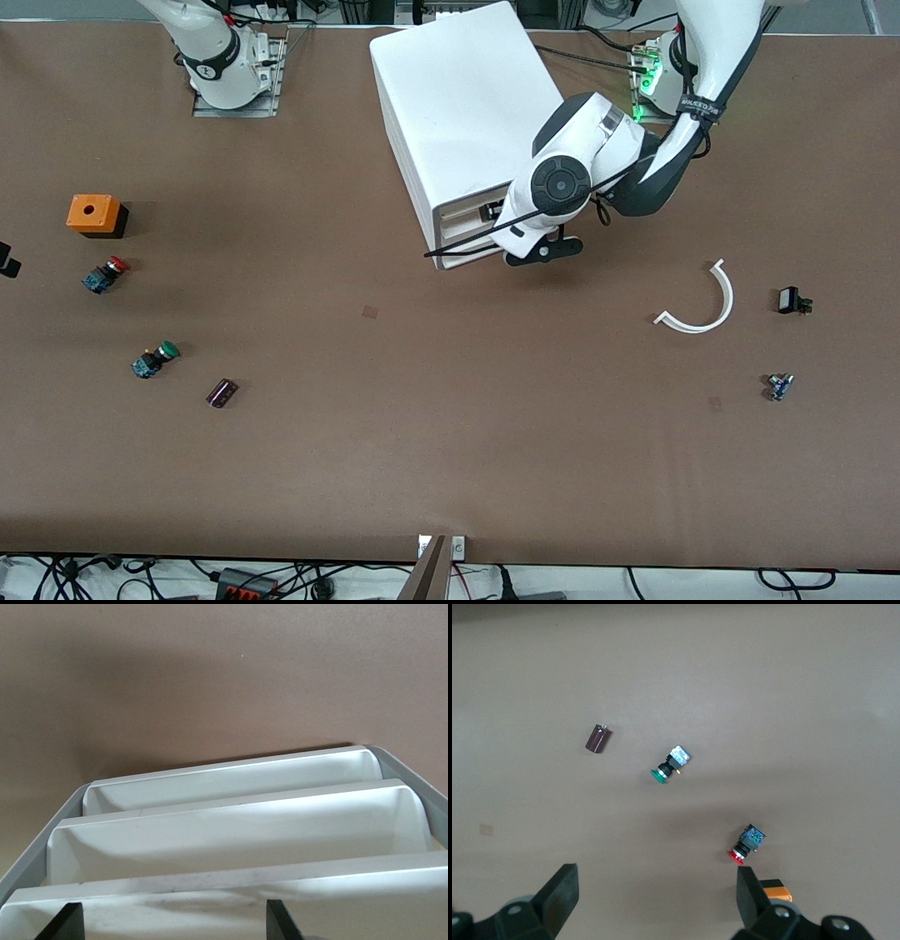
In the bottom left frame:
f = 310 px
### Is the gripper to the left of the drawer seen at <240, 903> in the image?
yes

